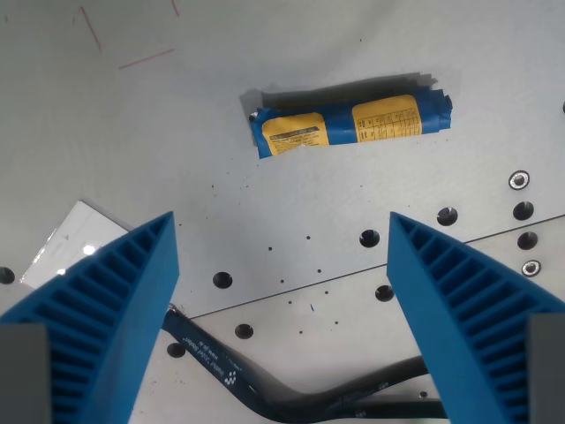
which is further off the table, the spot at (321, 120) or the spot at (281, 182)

The spot at (321, 120)

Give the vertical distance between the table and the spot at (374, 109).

2.7 centimeters

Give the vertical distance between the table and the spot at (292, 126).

3.0 centimeters

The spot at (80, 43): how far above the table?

0.0 centimeters

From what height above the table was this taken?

42.9 centimeters

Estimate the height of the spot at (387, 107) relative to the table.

2.7 centimeters

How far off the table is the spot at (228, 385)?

2.1 centimeters

